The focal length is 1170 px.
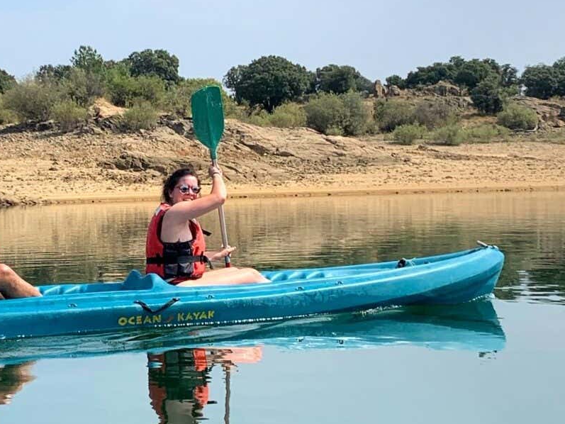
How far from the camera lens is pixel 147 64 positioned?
54881 millimetres

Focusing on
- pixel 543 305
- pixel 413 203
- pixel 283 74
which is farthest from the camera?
pixel 283 74

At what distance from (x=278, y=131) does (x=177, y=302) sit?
74.8 ft

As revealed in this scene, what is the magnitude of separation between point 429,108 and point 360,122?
15.0 ft

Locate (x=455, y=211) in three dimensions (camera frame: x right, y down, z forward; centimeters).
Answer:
(290, -1, 2014)

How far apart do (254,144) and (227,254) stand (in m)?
19.8

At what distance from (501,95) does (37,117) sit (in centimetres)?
1956

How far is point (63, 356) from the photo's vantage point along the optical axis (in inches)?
285

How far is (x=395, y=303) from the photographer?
9.28 m

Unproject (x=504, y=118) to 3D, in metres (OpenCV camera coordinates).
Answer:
(7.30, -3.09, 39.57)

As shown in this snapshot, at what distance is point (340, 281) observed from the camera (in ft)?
29.4

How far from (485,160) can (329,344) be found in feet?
73.1

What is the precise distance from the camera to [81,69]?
34050 mm

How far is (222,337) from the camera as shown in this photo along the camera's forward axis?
7989 millimetres

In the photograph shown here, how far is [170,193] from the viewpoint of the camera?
8.31m

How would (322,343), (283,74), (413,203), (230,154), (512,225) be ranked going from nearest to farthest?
(322,343), (512,225), (413,203), (230,154), (283,74)

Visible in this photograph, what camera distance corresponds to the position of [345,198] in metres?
25.2

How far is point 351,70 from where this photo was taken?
51.8 metres

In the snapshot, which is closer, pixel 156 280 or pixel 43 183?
pixel 156 280

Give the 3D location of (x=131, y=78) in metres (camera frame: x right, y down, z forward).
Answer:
(-4.42, -3.93, 33.99)

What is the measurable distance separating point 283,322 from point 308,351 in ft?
3.88

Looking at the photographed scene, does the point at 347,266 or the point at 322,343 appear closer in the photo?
the point at 322,343
